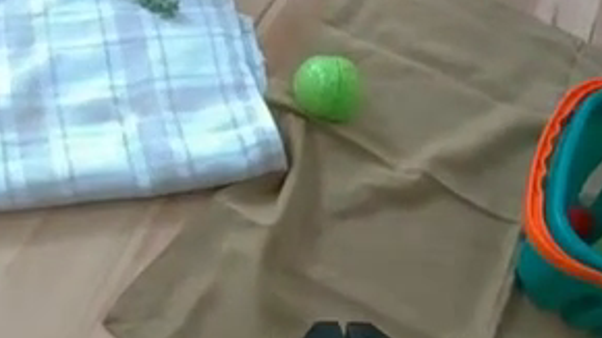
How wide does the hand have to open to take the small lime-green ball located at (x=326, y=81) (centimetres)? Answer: 5.1 centimeters.
